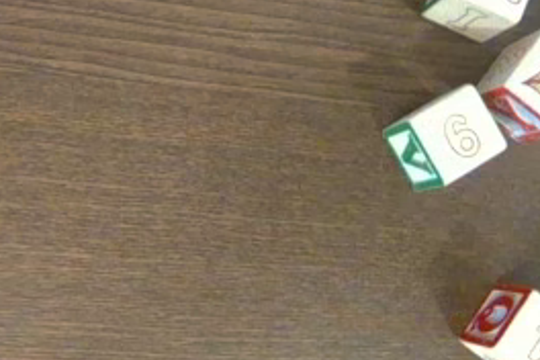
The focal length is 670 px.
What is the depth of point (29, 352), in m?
0.271
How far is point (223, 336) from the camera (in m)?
0.277
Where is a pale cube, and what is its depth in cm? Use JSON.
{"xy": [475, 5], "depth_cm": 26.1}
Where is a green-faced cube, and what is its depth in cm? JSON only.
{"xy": [446, 138], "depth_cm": 25.6}
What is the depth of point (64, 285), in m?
0.273
